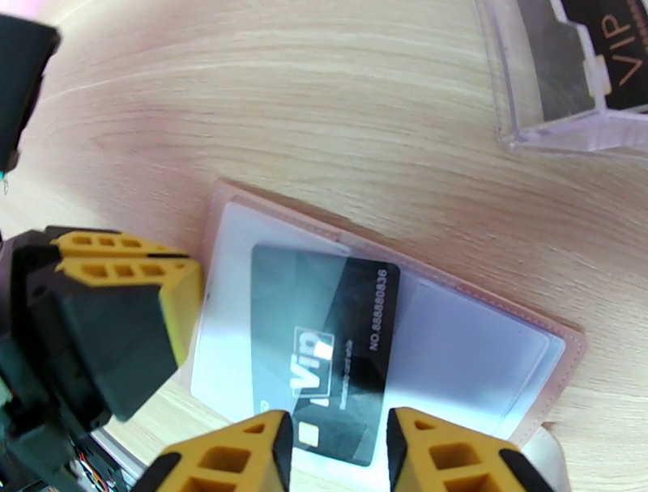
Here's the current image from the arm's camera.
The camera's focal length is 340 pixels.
What's the camera depth reading for pixel (345,294)? Answer: 11.7 cm.
Pixel (499,307) nearer to the lens than pixel (256,241)? Answer: Yes.
How far is pixel (345,294) away from pixel (256,241)? Answer: 4.1 cm.
Which is farther out, pixel (161,297) or pixel (308,422)? Answer: Pixel (308,422).
Any idea how far pixel (161,297) is from pixel (499,307)? Answer: 11.2 cm.
camera to pixel (79,290) distance pls Answer: 7.6 cm.
